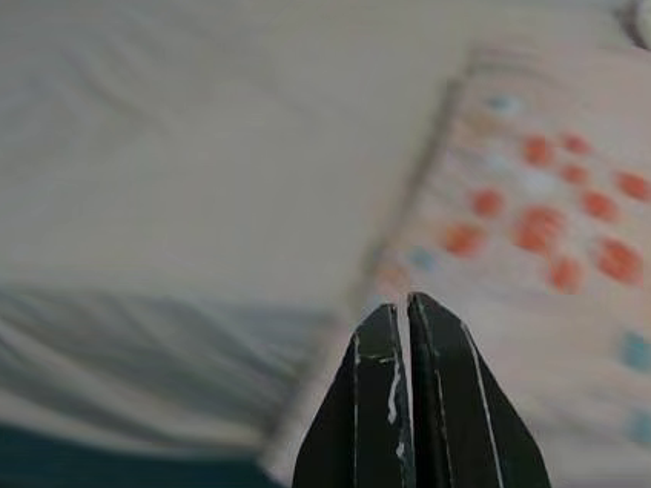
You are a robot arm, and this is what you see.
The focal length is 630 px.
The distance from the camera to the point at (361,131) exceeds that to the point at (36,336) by 199 millimeters.
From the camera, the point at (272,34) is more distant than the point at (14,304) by 376 millimeters.
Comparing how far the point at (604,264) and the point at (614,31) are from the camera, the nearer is the point at (604,264).
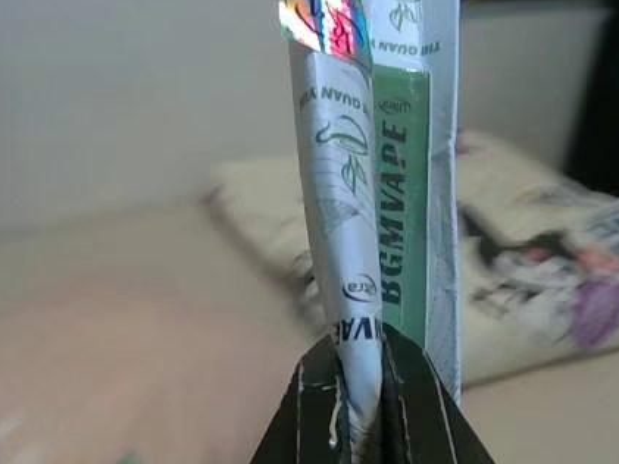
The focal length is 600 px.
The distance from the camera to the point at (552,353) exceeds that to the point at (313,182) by 659 millimeters.
